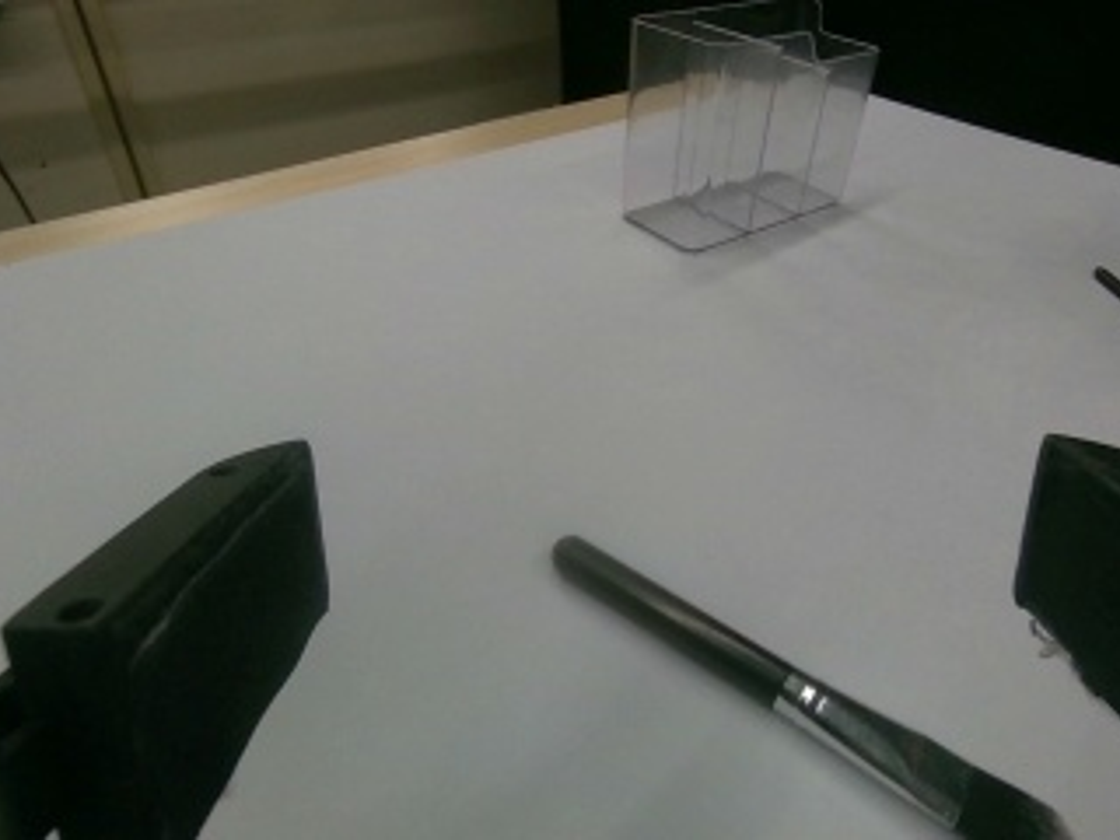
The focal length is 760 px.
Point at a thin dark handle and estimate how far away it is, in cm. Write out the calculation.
Position in the image: (607, 579)
Endpoints: (557, 543), (777, 686)
Apparent size = sqrt((777 - 557)^2 + (686 - 543)^2) = 262 px
Actual size: about 7.1 cm
Depth = focal length * actual size / apparent size = 760 * 7.1 / 262 = 20.6 cm
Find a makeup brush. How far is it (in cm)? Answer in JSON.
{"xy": [974, 803], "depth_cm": 16.9}
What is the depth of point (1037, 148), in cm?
53.8
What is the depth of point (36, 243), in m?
0.414
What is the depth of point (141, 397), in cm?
28.0
